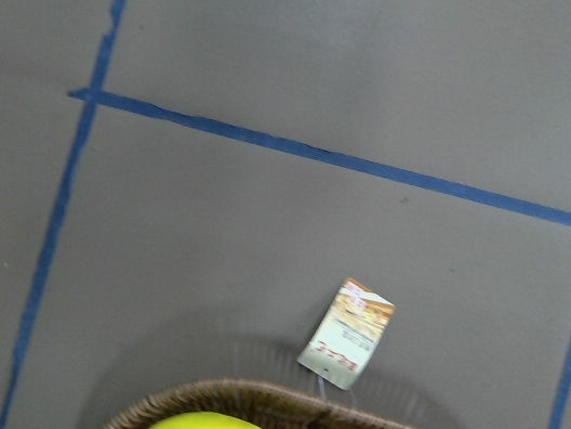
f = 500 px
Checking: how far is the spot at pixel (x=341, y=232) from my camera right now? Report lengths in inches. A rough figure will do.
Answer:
15 inches
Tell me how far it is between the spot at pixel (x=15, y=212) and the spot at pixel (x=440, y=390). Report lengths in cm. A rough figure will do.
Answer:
34 centimetres
